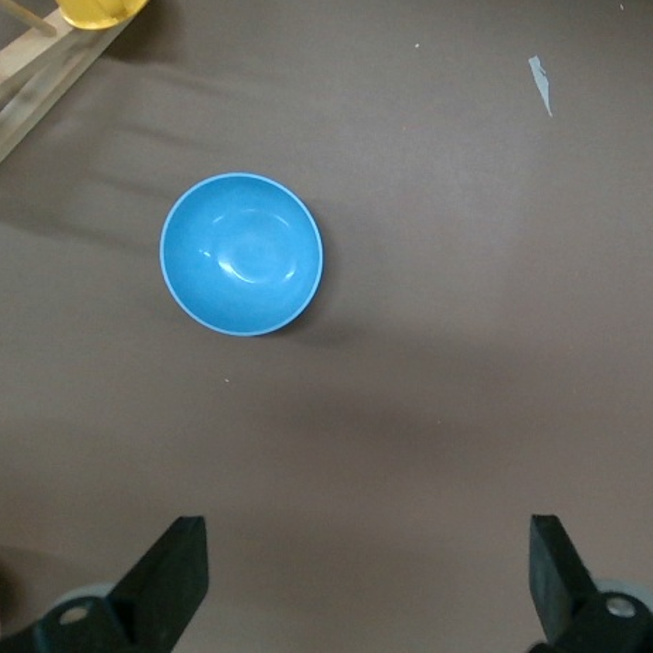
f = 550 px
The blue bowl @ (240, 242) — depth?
Its depth is about 49.2 cm.

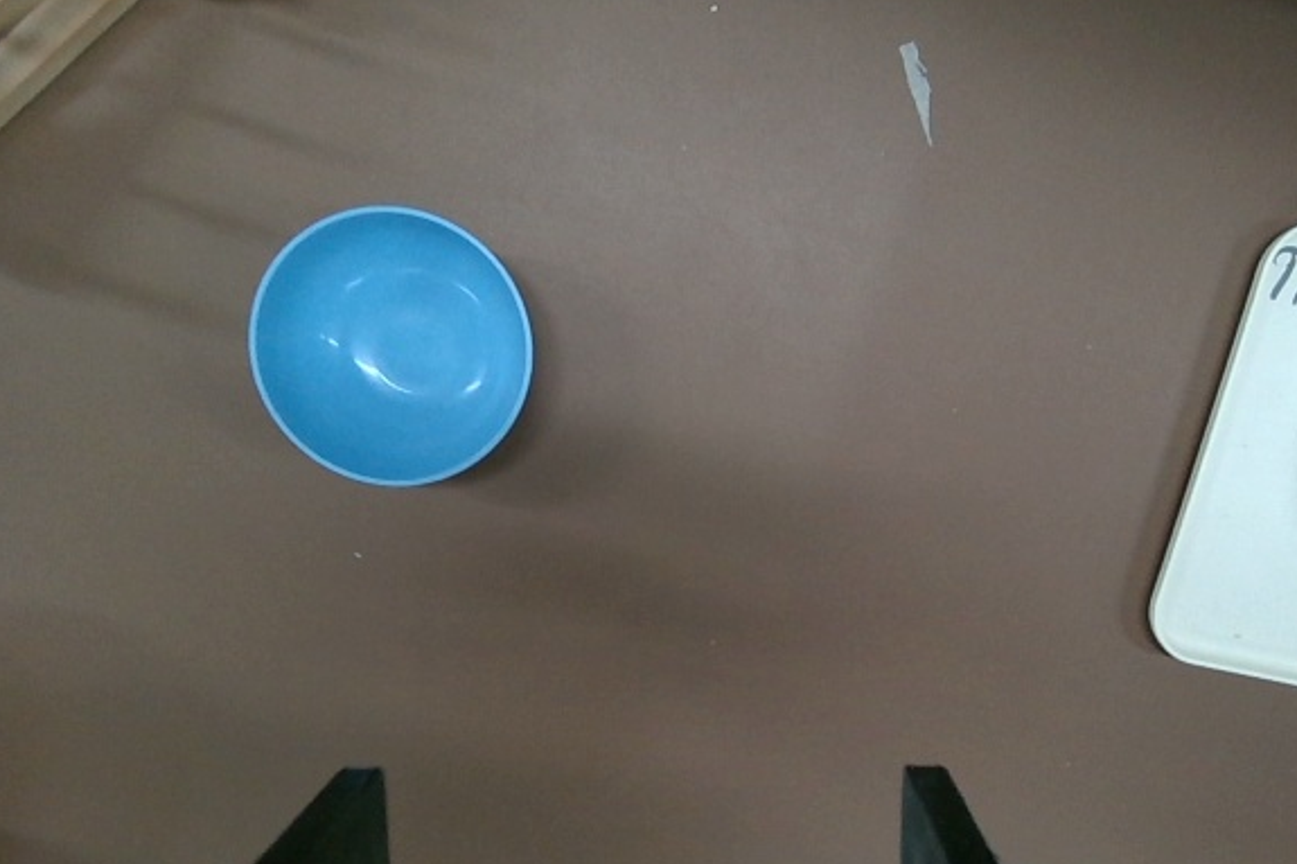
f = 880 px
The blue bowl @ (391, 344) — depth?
Its depth is about 46.2 cm.

